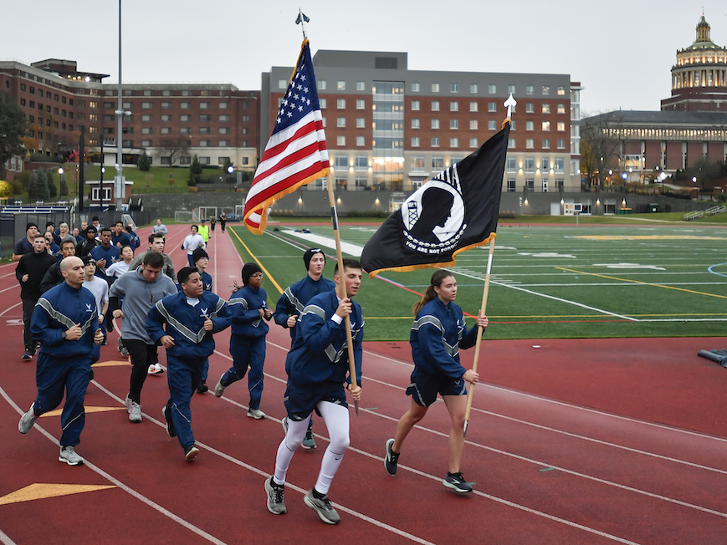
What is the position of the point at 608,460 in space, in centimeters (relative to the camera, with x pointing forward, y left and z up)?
(803, -272, -208)

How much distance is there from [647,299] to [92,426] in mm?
17144

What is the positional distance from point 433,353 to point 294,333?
6.92ft

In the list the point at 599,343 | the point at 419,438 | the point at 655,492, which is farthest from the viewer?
the point at 599,343

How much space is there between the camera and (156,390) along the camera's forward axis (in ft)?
34.9

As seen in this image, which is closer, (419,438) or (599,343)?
(419,438)

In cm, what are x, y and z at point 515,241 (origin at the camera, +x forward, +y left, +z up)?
(4878, -1029, 207)

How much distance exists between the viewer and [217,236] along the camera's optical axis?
2213 inches

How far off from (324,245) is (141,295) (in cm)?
3683

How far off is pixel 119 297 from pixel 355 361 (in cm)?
442

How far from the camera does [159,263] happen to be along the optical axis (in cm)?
873

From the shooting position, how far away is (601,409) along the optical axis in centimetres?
1020

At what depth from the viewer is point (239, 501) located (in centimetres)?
671

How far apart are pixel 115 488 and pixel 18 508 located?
2.84 feet

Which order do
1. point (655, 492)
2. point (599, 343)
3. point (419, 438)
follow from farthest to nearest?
point (599, 343) → point (419, 438) → point (655, 492)

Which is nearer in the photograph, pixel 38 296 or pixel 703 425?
pixel 703 425

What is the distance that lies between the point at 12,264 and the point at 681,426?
1161 inches

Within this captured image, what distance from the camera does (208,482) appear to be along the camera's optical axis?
713 centimetres

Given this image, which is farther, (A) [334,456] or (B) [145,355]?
(B) [145,355]

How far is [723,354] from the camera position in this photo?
13.3 metres

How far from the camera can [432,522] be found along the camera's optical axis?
20.6 ft

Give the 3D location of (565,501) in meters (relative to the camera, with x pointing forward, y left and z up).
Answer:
(6.85, -1.91, -2.17)

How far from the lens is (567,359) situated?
13.4m
